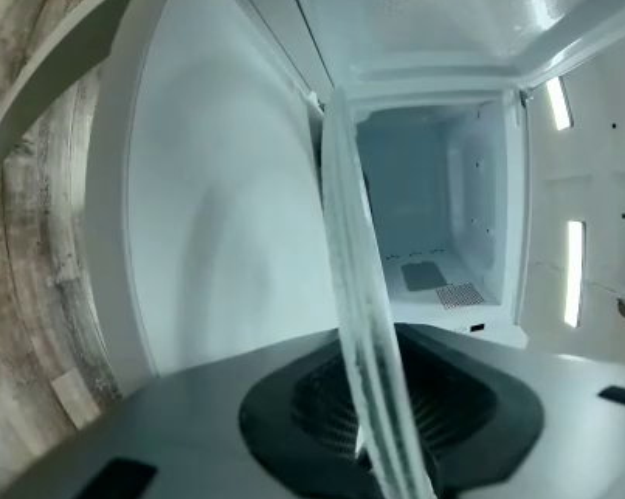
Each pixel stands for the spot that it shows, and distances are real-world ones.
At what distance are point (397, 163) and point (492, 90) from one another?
277mm

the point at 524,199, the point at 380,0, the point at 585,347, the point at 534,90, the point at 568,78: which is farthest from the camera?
the point at 585,347

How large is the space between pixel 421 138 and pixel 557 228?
392.8 cm

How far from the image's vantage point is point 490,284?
0.281 metres

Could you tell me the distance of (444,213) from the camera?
0.435 m

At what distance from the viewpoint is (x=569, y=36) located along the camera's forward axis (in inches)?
1.94

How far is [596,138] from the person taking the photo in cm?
123.6

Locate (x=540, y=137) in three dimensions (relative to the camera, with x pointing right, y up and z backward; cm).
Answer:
(348.8, 170.1, -222.7)

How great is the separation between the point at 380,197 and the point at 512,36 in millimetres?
390

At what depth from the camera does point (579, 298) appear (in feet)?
4.794

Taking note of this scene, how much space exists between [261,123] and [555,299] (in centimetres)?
414.0

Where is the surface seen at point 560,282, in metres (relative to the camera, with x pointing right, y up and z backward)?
(3.380, -0.666, -2.138)

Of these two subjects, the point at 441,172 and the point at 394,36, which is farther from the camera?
the point at 441,172

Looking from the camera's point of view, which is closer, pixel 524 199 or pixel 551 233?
pixel 524 199

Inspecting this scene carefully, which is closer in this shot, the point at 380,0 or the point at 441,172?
the point at 380,0

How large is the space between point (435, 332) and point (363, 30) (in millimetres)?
168

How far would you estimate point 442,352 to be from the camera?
0.238ft

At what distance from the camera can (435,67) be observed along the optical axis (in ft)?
0.449

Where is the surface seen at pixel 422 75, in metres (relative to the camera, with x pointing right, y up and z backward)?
(0.084, 0.145, -0.145)

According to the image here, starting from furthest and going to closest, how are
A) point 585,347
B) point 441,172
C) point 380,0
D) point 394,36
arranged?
point 585,347, point 441,172, point 394,36, point 380,0

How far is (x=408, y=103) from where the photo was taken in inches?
7.88

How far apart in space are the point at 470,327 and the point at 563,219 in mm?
3901

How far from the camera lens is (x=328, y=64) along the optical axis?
135 mm
